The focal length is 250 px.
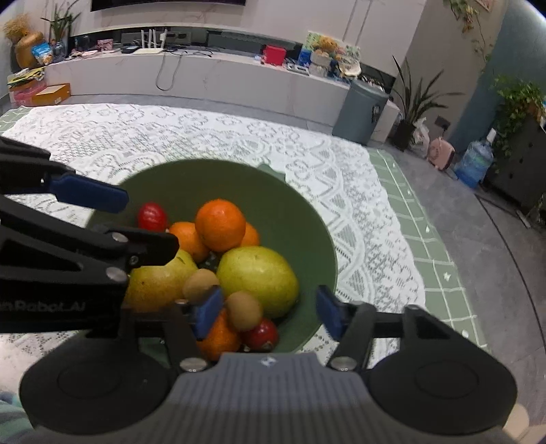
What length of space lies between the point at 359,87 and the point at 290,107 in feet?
1.618

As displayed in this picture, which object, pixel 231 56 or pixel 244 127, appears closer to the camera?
pixel 244 127

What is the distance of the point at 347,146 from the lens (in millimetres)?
527

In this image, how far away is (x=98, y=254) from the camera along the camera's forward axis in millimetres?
77

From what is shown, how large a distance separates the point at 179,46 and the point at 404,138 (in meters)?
1.813

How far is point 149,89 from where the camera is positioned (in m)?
1.444

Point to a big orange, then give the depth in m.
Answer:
(220, 225), 0.202 m

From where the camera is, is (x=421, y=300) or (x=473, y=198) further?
(x=473, y=198)

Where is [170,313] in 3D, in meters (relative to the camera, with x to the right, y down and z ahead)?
(-0.036, 0.030, 0.085)

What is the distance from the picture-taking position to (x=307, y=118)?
1625 millimetres

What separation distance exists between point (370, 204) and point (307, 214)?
21.9 centimetres

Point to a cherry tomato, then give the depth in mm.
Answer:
(152, 217), 217 mm

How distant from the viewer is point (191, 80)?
1.423 m

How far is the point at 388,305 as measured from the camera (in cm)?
27.1

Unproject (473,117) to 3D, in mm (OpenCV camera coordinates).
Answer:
(1881, -1035, 1612)

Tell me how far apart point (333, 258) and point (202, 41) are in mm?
1952

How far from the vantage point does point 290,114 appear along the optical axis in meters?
1.610

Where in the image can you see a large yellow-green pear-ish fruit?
(257, 280)

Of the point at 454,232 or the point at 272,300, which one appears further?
the point at 454,232

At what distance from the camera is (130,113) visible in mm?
450
